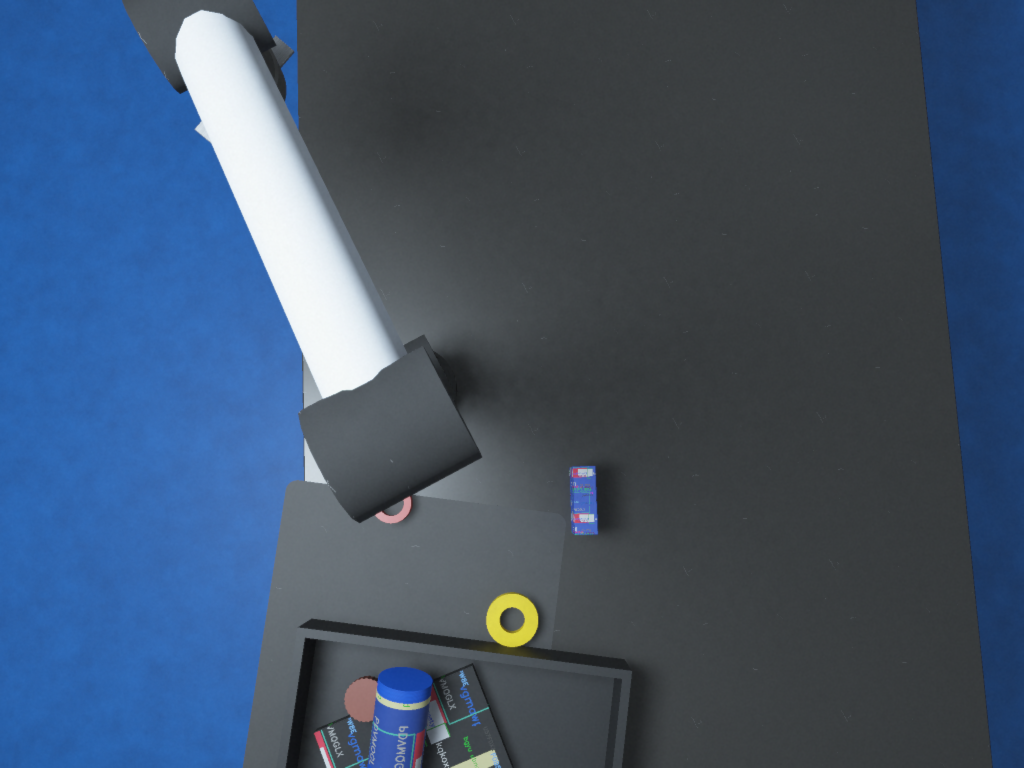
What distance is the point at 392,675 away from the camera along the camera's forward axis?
1.067 metres

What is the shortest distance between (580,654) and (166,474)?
1.234 m

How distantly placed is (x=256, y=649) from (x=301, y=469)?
400 millimetres

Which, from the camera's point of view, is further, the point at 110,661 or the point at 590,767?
the point at 110,661

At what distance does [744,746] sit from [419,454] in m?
0.790

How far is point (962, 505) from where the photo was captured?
1164mm

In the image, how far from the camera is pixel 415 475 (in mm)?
559

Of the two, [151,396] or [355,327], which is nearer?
[355,327]

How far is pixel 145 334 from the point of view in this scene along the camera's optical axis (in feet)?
6.732

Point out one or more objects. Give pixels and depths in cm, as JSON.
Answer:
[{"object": "box", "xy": [583, 500], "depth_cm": 109.7}]

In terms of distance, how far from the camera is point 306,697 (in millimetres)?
1128

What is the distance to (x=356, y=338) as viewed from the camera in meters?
0.579

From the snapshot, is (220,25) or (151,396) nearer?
(220,25)

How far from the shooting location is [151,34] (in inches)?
27.29

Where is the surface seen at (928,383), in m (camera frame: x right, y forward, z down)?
(0.544, 1.182, -0.001)

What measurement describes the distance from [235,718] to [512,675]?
107.2cm

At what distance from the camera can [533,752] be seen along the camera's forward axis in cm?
112.7

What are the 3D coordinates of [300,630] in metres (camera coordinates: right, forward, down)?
(-0.251, 1.075, 0.293)
